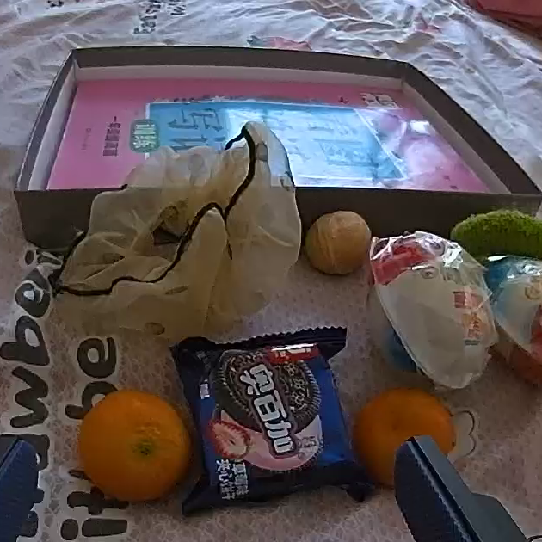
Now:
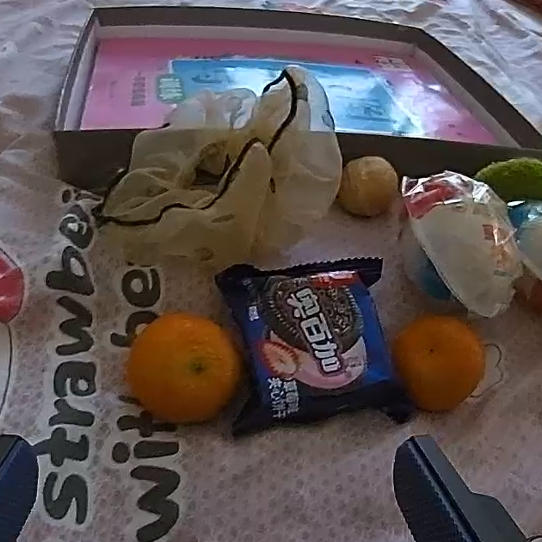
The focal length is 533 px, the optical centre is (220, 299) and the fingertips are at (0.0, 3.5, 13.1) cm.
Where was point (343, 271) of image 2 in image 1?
[302, 344]
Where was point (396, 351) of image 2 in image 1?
[357, 427]
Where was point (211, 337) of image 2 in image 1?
[160, 417]
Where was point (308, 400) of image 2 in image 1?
[259, 482]
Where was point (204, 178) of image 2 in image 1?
[165, 239]
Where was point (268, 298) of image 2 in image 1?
[221, 375]
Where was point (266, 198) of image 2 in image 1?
[221, 267]
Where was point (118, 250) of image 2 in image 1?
[75, 319]
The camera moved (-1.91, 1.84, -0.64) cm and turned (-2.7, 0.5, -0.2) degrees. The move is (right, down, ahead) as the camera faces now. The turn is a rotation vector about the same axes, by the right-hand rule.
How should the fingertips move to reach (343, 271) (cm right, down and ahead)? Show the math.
Same point in image 1: (302, 344)
Lens distortion: small
Corrected for the turn = (302, 344) rotated by (2.7, -0.5, 0.2) degrees = (297, 319)
Disparity in y = 319 - 271 = 48 px
Pixels from centre = 319 - 299 = 20 px
Depth = (focal length · move down - pixels from centre · move ahead) / disparity = (533 · 1.84 - 20 · (-0.64)) / 48 = (980.72 - (-12.8)) / 48 = 993.52 / 48 = 20.7 cm
Right of the camera = (x - centre x) · depth / focal length = (343 - 220) · 20.7 / 533 = 4.8 cm
Down from the camera = (y - centre y) · depth / focal length = (271 - 299) · 20.7 / 533 = -1.1 cm
From the fingertips = (right, down, depth) - fingertips = (4.8, -1.1, 20.7) - (0.0, 3.5, 13.1) = (4.8, -4.6, 7.6) cm
Is that point where the fingertips would close? no
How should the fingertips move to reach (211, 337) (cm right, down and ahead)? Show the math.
Same point in image 1: (160, 417)
Lens distortion: small
Corrected for the turn = (160, 417) rotated by (2.7, -0.5, 0.2) degrees = (155, 391)
Disparity in x = 155 - 211 = -56 px
Pixels from centre = 155 - 220 = -65 px
Depth = (focal length · move right - pixels from centre · move ahead) / disparity = (533 · (-1.91) - (-65) · (-0.64)) / (-56) = (-1018.03 - 41.6) / (-56) = -1059.63 / (-56) = 18.9 cm
Right of the camera = (x - centre x) · depth / focal length = (211 - 220) · 18.9 / 533 = -0.3 cm
Down from the camera = (y - centre y) · depth / focal length = (337 - 299) · 18.9 / 533 = 1.3 cm
From the fingertips = (right, down, depth) - fingertips = (-0.3, 1.3, 18.9) - (0.0, 3.5, 13.1) = (-0.3, -2.2, 5.8) cm
Is that point where the fingertips would close? no
